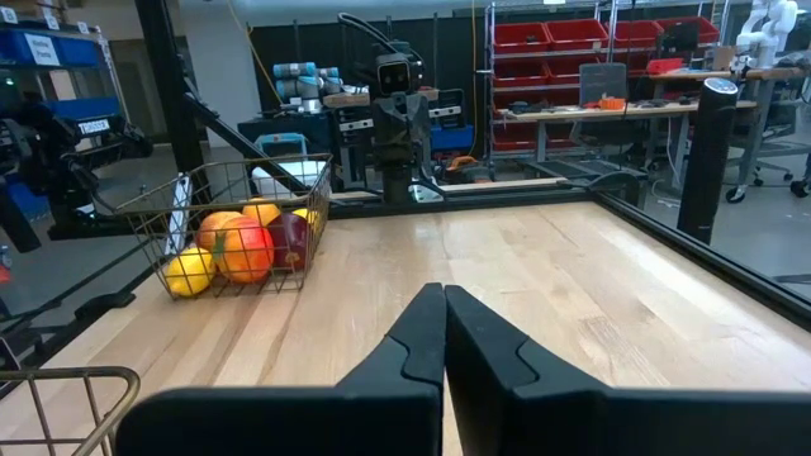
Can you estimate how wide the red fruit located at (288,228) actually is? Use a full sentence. To fit around the red fruit located at (288,228), the fingers should spread 4.3 cm.
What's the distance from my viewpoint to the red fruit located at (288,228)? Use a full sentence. The distance from the camera to the red fruit located at (288,228) comes out to 53.6 cm.
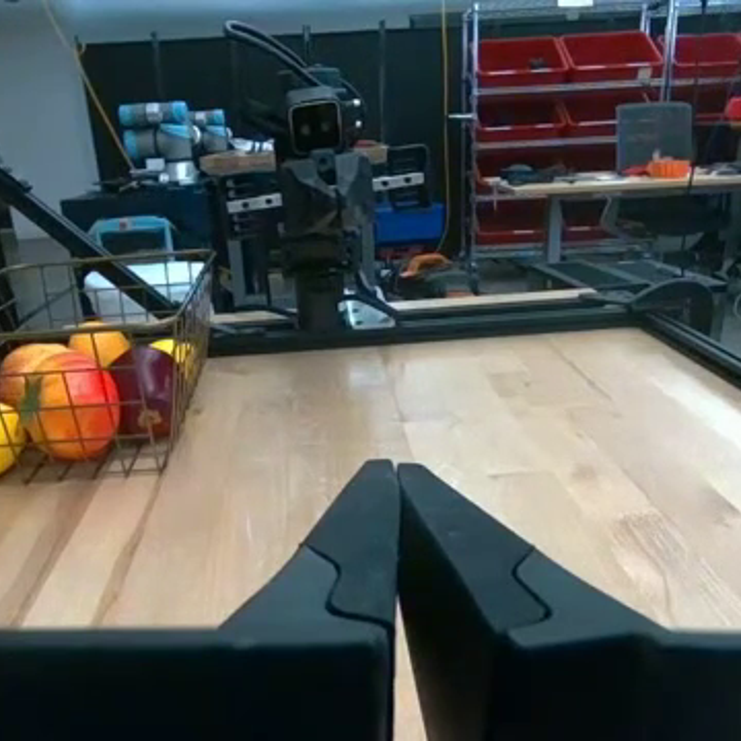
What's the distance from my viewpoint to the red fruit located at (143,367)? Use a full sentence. The distance from the camera to the red fruit located at (143,367) comes out to 53.9 cm.
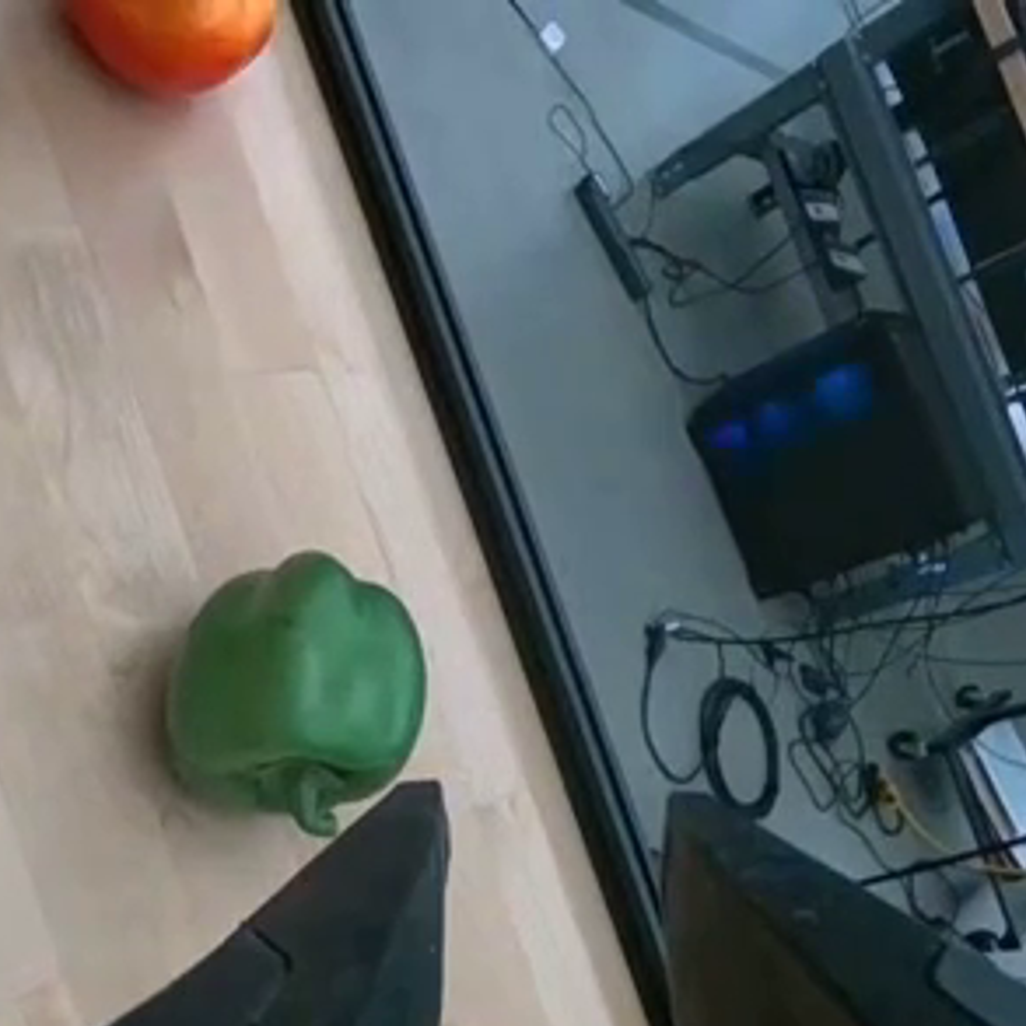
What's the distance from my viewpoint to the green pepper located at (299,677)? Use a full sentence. The distance from the camera to the green pepper located at (299,677) comes out to 33.9 cm.
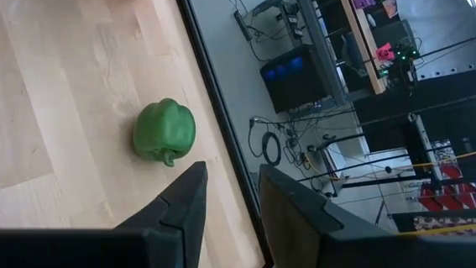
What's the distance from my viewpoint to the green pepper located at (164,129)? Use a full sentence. The distance from the camera to the green pepper located at (164,129) comes out to 33.6 cm.
